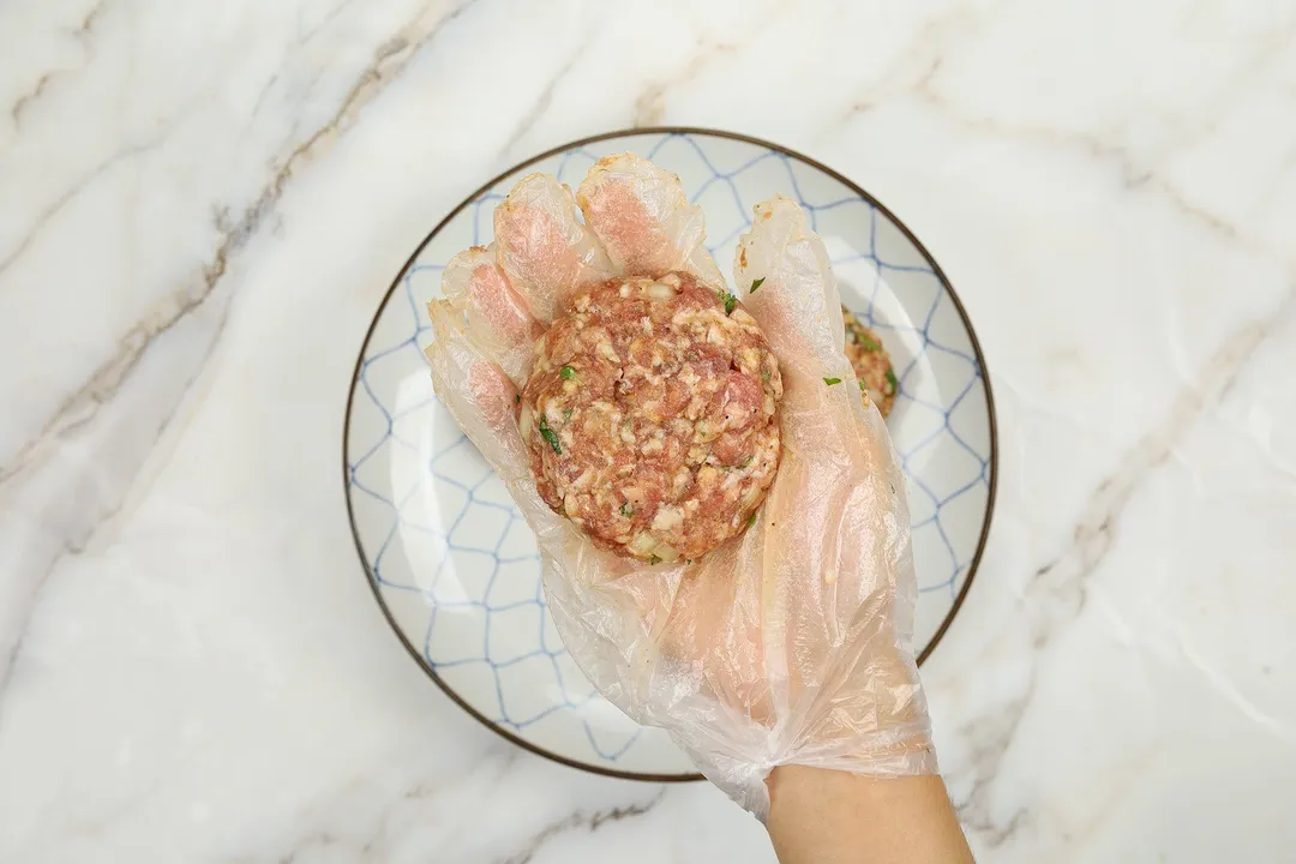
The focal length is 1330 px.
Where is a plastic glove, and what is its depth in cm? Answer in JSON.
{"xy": [759, 589], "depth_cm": 36.6}
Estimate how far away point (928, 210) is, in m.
0.437
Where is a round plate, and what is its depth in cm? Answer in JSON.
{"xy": [487, 543], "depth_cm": 41.7}
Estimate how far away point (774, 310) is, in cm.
36.4
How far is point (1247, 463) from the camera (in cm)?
44.4
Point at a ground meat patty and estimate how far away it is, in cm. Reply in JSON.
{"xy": [653, 417], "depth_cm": 33.7}
